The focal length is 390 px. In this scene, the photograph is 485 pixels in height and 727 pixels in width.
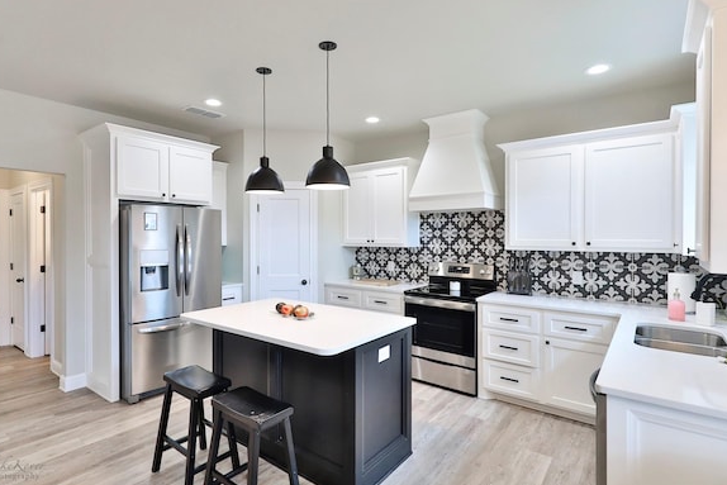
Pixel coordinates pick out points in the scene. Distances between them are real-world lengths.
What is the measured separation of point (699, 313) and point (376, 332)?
2.12 meters

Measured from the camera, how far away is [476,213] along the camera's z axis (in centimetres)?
435

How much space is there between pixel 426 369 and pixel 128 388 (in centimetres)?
282

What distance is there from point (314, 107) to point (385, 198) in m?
1.40

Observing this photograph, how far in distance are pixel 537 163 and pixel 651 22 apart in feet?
4.61

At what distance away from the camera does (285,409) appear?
2.04m

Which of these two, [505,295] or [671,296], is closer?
[671,296]

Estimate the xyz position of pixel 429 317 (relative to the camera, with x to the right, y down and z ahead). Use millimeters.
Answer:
(665, 751, 3952)

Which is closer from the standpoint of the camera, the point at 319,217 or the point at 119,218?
the point at 119,218

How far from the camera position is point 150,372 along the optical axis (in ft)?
11.8

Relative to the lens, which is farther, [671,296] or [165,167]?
[165,167]

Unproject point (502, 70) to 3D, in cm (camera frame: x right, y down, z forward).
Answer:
(107, -133, 303)

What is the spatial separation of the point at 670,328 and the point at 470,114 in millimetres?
2473

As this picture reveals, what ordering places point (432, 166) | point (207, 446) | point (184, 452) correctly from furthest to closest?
point (432, 166), point (207, 446), point (184, 452)

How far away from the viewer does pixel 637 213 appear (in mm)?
3205

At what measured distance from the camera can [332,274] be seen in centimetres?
502

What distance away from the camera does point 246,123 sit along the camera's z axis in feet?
14.3

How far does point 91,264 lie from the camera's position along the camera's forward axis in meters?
3.72

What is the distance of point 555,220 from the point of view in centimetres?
358

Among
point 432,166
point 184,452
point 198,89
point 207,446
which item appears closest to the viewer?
point 184,452

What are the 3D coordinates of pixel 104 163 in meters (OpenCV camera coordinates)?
(-2.43, -0.73, 3.53)

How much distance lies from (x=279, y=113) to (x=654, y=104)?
3.44m

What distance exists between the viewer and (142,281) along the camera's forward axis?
3.55m
